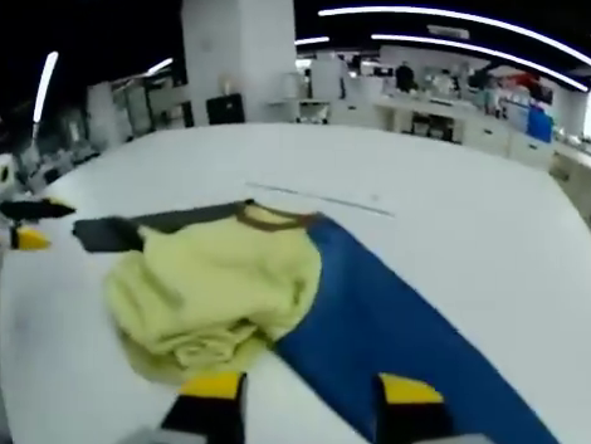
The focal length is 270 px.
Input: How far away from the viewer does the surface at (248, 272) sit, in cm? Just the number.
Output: 25.5
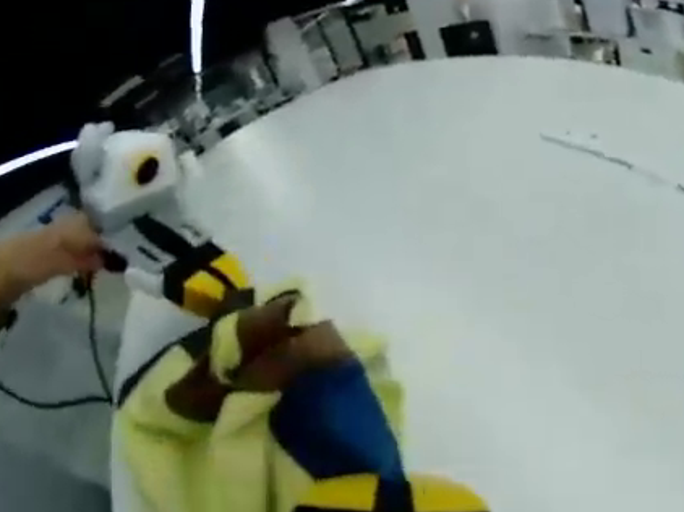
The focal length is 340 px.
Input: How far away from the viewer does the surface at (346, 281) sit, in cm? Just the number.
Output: 26.4
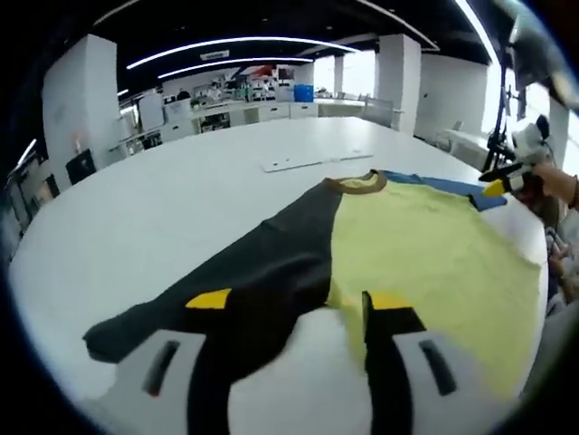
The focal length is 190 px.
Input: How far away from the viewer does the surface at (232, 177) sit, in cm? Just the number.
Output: 36.5
